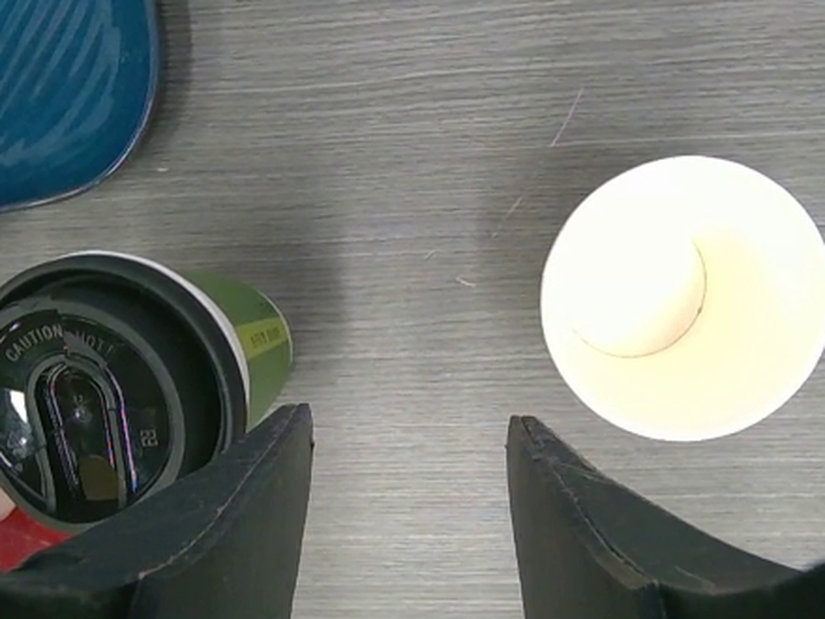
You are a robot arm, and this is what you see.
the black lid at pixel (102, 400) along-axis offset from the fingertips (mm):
38
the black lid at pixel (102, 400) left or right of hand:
left
